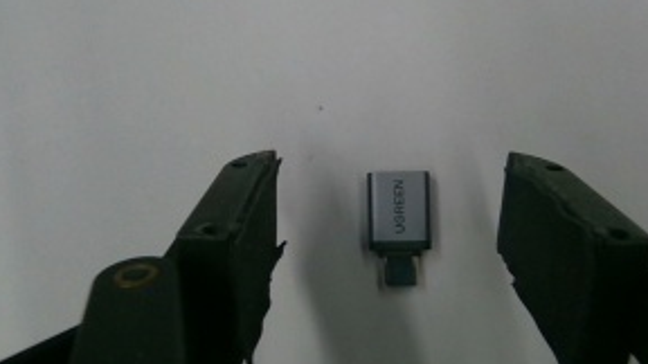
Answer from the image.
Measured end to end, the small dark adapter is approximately 2.6 centimetres.
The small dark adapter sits 11.3 centimetres from the camera.
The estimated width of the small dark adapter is 1.3 centimetres.
